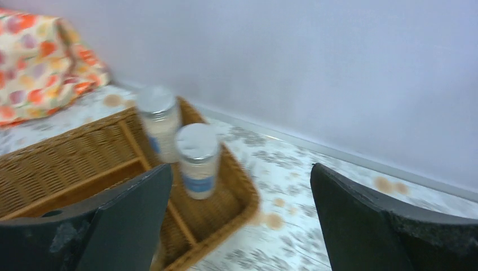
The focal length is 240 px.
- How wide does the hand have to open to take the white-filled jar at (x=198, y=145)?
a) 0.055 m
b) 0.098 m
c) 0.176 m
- a)
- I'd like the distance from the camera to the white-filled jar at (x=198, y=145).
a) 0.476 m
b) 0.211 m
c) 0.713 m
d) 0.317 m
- d)
